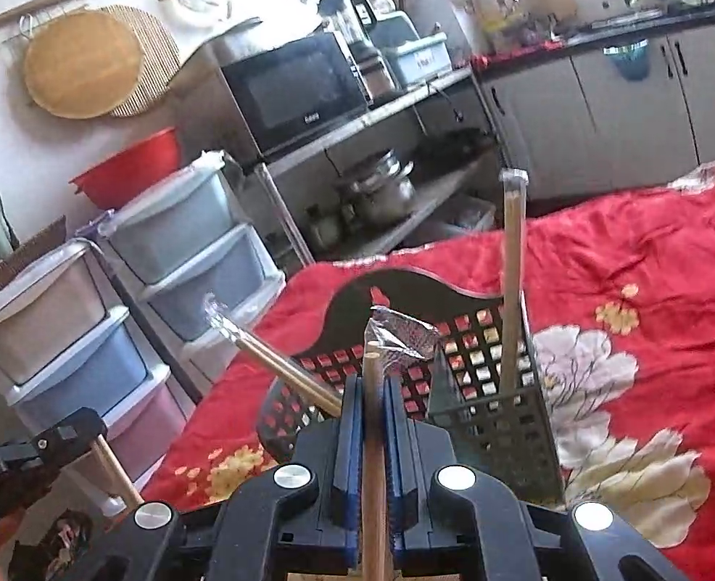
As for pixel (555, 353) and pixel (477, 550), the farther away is pixel (555, 353).
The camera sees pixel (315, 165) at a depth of one hundred sixty-one centimetres.
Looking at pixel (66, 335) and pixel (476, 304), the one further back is pixel (66, 335).
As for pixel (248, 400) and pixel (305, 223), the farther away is pixel (305, 223).
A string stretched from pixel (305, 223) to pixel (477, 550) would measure one hundred forty-three centimetres.
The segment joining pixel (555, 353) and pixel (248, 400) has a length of thirty-six centimetres.
